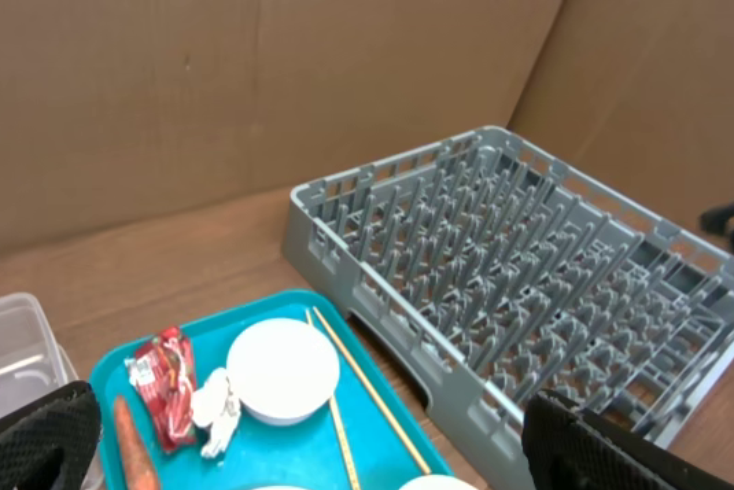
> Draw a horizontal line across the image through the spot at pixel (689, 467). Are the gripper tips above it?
yes
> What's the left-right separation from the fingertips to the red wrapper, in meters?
0.170 meters to the left
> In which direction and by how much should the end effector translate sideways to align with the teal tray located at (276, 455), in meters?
0.037 meters to the left
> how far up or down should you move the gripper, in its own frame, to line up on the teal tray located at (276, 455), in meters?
0.318 meters down
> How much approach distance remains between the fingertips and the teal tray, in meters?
0.244 meters
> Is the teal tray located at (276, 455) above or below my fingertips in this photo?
below
